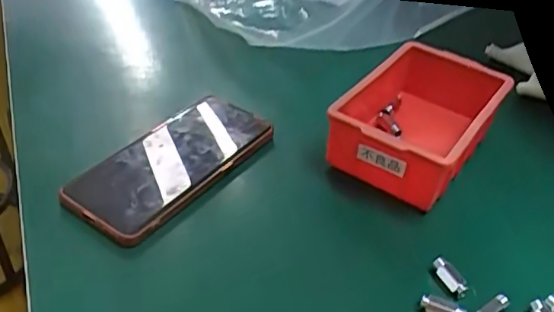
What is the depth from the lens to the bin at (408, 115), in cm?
47.3
